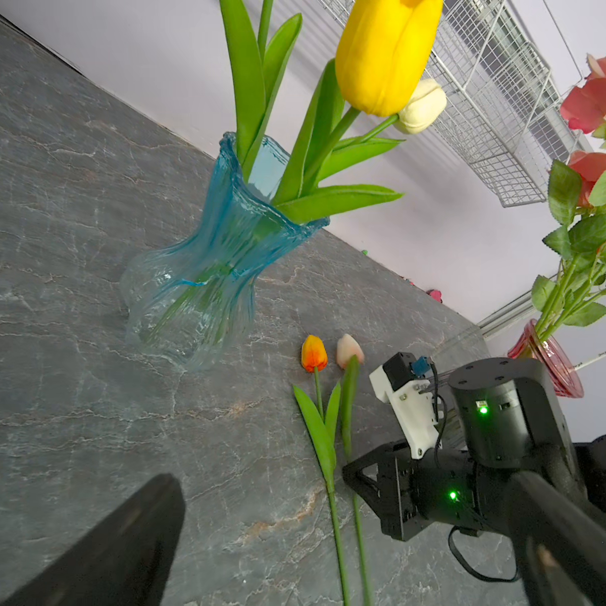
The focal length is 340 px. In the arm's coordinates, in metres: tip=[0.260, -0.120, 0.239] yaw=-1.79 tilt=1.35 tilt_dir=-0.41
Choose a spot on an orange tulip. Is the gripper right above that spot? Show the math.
Orange tulip: at (312, 350)
Where the gripper would land: (103, 597)
Error right in the image ≈ 0.126 m
Error up in the image ≈ 0.229 m
Image right, in the arm's axes = (cos(yaw), sin(yaw)) = (cos(-1.79), sin(-1.79)) = (-0.217, -0.976)
Image up, in the arm's axes = (-sin(yaw), cos(yaw)) = (0.976, -0.217)
Move = error right × image right + error up × image up = 0.126 × (-0.217, -0.976) + 0.229 × (0.976, -0.217) = (0.196, -0.173) m
Goal = tip + move = (0.260, -0.120) + (0.196, -0.173) = (0.456, -0.293) m
Distance to move = √(0.196² + (-0.173)²) = 0.261 m
Lined up (within 0.02 m)? 0.261 ≥ 0.02, so no
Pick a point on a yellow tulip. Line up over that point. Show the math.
Yellow tulip: at (386, 43)
Where the gripper would land: (103, 597)
Error right in the image ≈ -0.038 m (measured in the arm's xy plane; from this camera angle, the point appears right of the landing spot)
Error up in the image ≈ 0.112 m
Image right, in the arm's axes = (cos(yaw), sin(yaw)) = (cos(-1.79), sin(-1.79)) = (-0.217, -0.976)
Image up, in the arm's axes = (-sin(yaw), cos(yaw)) = (0.976, -0.217)
Move = error right × image right + error up × image up = -0.038 × (-0.217, -0.976) + 0.112 × (0.976, -0.217) = (0.118, 0.013) m
Goal = tip + move = (0.260, -0.120) + (0.118, 0.013) = (0.378, -0.107) m
Distance to move = √(0.118² + 0.013²) = 0.119 m
Already lined up (within 0.02 m)? 0.119 ≥ 0.02, so no
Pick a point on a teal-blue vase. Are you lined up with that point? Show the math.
Teal-blue vase: at (184, 285)
Where the gripper would land: (103, 597)
Error right in the image ≈ -0.043 m (measured in the arm's xy plane; from this camera angle, the point appears right of the landing spot)
Error up in the image ≈ 0.165 m
Image right, in the arm's axes = (cos(yaw), sin(yaw)) = (cos(-1.79), sin(-1.79)) = (-0.217, -0.976)
Image up, in the arm's axes = (-sin(yaw), cos(yaw)) = (0.976, -0.217)
Move = error right × image right + error up × image up = -0.043 × (-0.217, -0.976) + 0.165 × (0.976, -0.217) = (0.170, 0.006) m
Goal = tip + move = (0.260, -0.120) + (0.170, 0.006) = (0.430, -0.114) m
Distance to move = √(0.170² + 0.006²) = 0.170 m
Lined up (within 0.02 m)? 0.170 ≥ 0.02, so no
